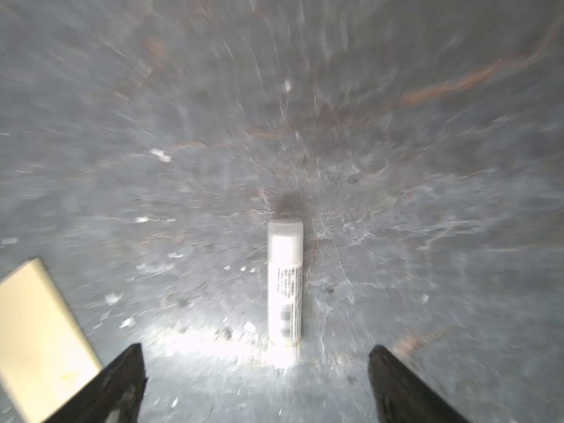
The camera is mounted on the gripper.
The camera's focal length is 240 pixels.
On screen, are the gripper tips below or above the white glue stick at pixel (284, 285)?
below
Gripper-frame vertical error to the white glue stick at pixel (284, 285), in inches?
down 1.1in
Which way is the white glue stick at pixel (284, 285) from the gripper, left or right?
right
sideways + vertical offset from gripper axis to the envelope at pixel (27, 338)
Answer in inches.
left 8.7in, down 4.6in
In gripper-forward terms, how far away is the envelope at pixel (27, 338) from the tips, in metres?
0.102m
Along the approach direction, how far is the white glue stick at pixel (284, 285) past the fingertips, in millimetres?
68mm
